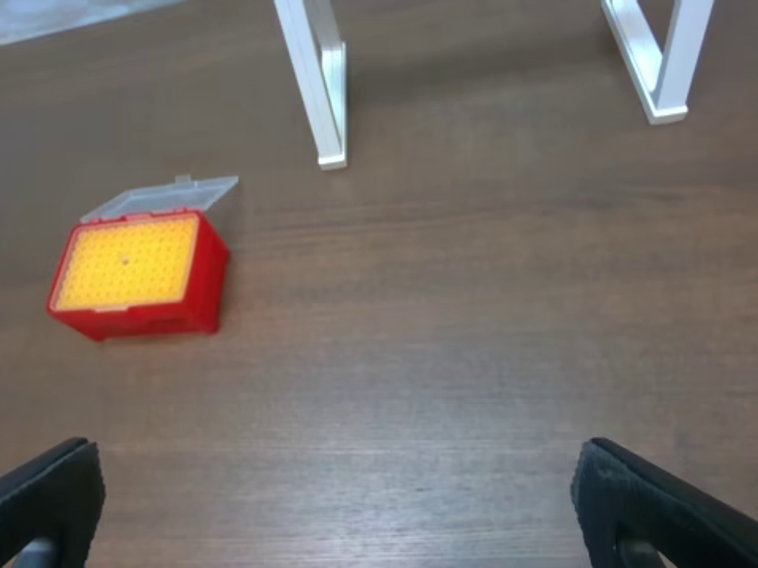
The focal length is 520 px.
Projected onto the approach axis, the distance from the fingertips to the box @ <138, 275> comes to 11 inches.
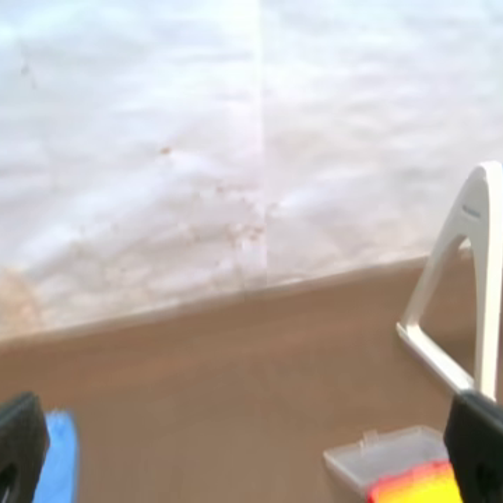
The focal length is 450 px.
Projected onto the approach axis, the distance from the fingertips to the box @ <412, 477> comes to 8 inches.
